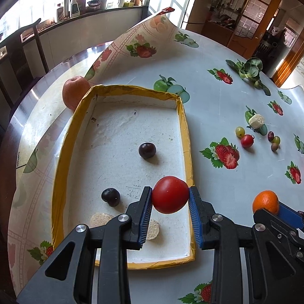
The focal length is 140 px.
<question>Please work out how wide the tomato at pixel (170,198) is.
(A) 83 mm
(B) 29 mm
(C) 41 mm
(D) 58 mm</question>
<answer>B</answer>
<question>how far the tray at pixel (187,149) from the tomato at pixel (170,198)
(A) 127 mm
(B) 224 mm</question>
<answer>A</answer>
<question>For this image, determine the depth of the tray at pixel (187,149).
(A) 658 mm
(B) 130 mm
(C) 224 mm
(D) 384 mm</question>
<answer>C</answer>
